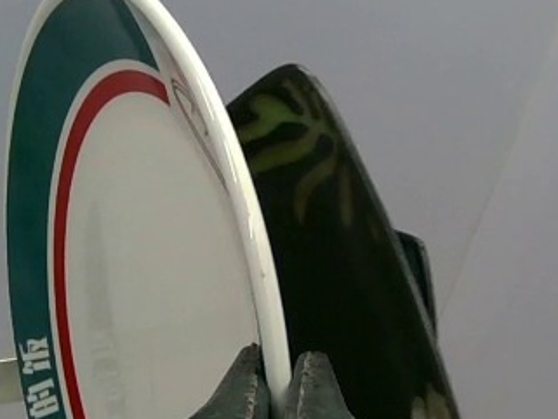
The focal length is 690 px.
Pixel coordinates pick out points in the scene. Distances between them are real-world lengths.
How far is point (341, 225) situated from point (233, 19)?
12.15 inches

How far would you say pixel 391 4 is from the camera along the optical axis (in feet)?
1.854

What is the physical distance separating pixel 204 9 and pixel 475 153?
320 millimetres

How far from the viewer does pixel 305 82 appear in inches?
9.44

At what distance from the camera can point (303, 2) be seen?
0.524 meters

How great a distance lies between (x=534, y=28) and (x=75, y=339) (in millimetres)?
561

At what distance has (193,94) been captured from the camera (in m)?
0.139

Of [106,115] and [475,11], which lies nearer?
[106,115]

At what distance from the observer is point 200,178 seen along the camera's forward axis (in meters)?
0.170

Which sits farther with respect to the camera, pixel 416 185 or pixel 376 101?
pixel 416 185

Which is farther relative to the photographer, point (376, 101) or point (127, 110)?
point (376, 101)

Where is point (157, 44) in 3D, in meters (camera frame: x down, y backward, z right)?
(-0.036, -0.158, -0.027)

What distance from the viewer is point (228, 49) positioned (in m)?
0.506

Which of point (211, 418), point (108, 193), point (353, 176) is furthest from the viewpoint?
point (353, 176)

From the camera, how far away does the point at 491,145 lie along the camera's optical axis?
2.238ft

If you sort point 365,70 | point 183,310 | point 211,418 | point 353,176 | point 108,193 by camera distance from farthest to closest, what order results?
point 365,70 > point 353,176 > point 108,193 > point 183,310 > point 211,418

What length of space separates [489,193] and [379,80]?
0.203 meters

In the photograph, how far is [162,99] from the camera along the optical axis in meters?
0.176

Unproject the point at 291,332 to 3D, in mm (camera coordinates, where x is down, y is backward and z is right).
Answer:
(44, -242, 4)

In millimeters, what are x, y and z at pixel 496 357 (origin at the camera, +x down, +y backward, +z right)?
(156, -700, 230)

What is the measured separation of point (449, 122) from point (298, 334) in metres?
0.451

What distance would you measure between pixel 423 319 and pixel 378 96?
1.336ft

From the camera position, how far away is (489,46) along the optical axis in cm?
63.0
